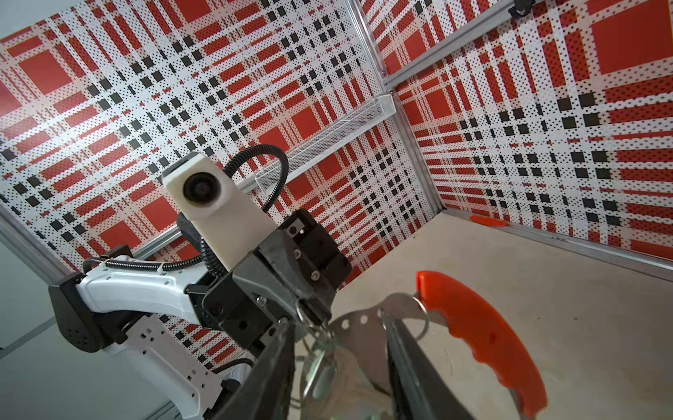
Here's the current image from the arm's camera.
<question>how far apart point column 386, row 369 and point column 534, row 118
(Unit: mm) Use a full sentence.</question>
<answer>The 3D distance between point column 386, row 369 and point column 534, row 118 comes to 566 mm.</answer>
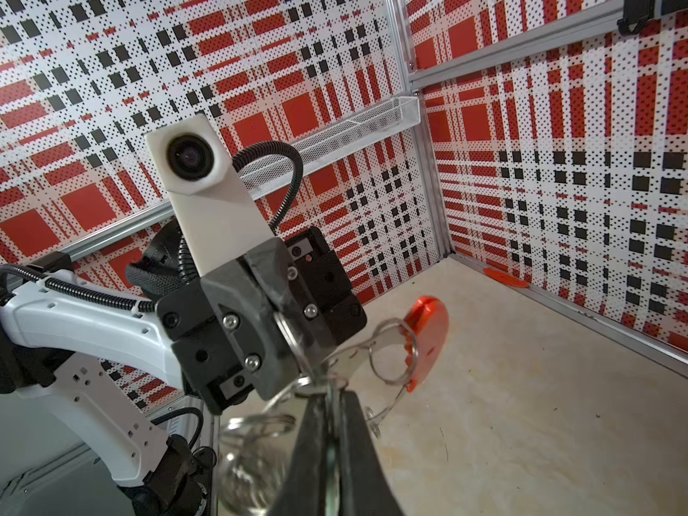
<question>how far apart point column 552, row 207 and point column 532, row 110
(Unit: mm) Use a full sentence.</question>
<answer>The 3D distance between point column 552, row 207 and point column 532, row 110 comes to 175 mm.</answer>
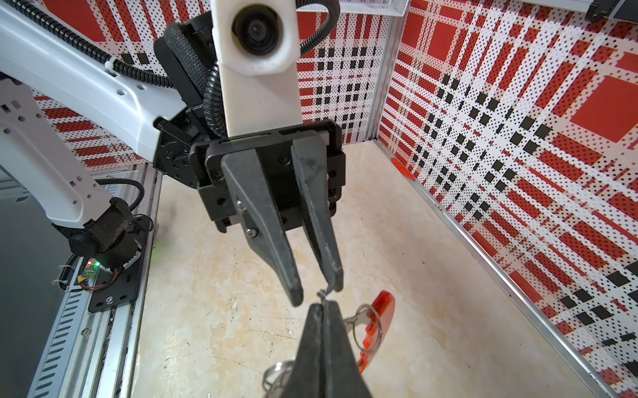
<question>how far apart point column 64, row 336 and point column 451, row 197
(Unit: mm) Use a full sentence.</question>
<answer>The 3D distance between point column 64, row 336 and point column 451, row 197 comes to 884 mm.</answer>
